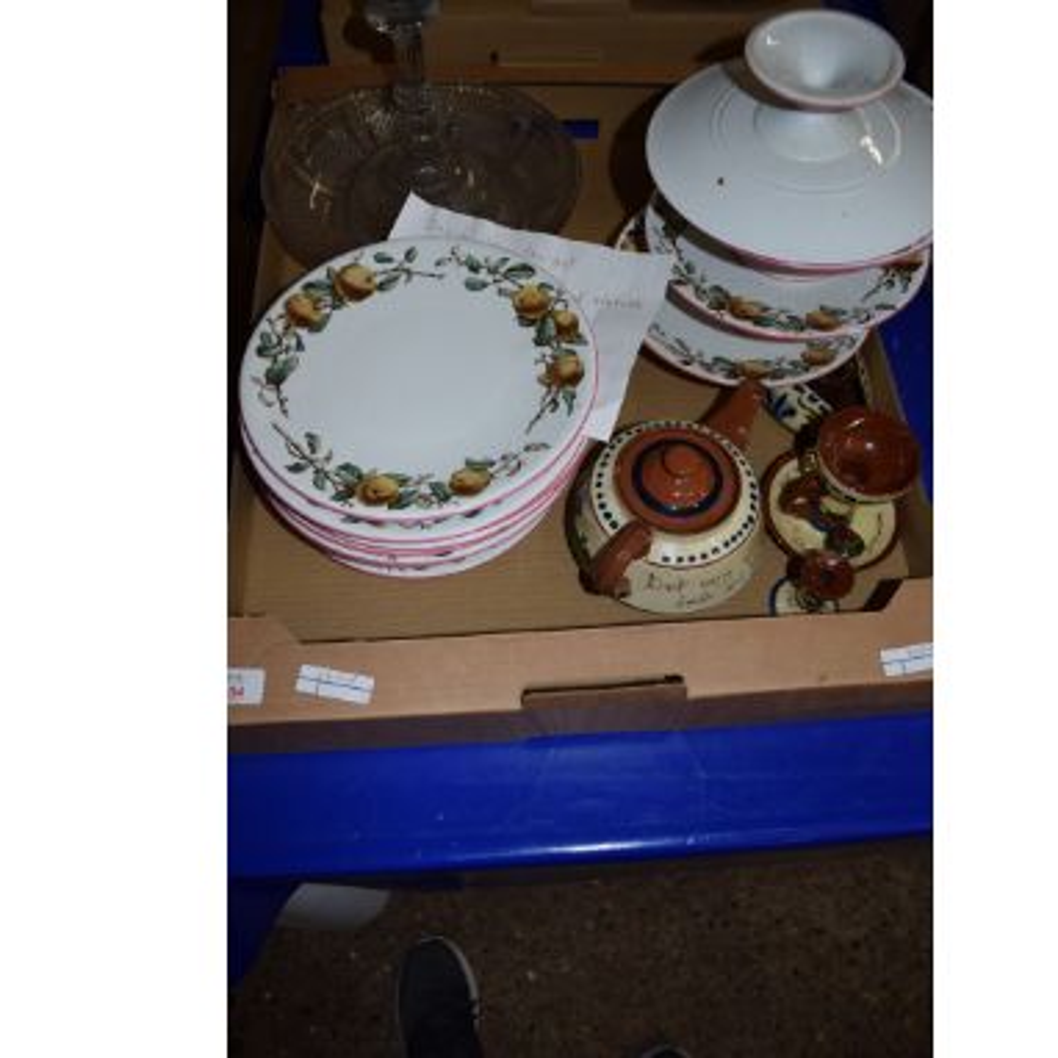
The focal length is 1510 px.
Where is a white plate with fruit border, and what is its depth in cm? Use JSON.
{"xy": [419, 378], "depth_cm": 94.0}
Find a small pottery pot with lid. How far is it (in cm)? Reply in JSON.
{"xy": [671, 510], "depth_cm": 93.0}
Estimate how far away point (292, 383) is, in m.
0.920
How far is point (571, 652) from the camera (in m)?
0.883
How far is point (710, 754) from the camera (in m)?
0.972
